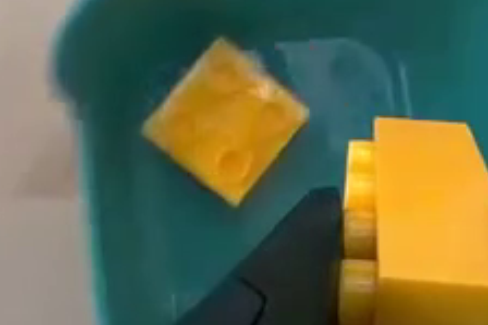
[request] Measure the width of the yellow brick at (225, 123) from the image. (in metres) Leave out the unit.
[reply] 0.031
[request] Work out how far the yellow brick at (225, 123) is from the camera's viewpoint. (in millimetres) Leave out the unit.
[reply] 182
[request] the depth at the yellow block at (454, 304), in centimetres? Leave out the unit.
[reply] 7.7
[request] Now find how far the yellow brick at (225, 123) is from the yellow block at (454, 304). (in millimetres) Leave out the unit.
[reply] 114
